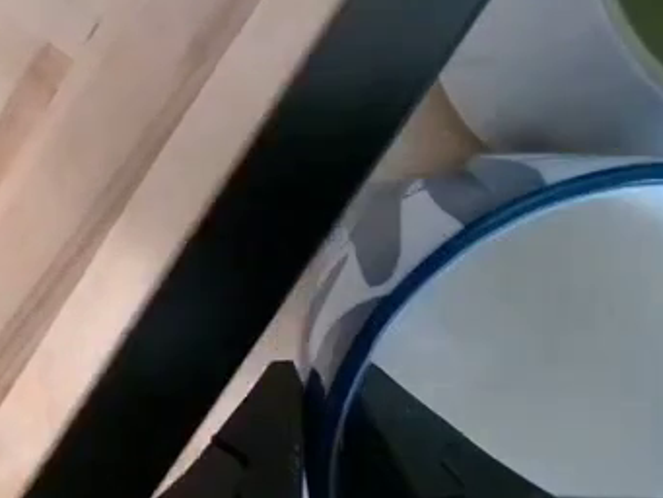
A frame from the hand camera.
How far into the scene is pixel (403, 248), counting from the camera?
Answer: roughly 93 millimetres
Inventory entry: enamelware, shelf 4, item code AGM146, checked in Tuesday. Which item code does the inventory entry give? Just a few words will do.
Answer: Item code AGM146
Using depth, how far is the blue-patterned mug at (597, 358) from pixel (520, 386)?
Answer: roughly 15 millimetres
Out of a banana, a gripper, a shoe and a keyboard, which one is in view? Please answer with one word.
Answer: Gripper
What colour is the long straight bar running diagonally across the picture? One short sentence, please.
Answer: The bar is black.
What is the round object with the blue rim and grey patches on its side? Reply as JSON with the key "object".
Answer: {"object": "mug"}
Report the depth value at the blue-patterned mug at (597, 358).
Answer: roughly 116 millimetres
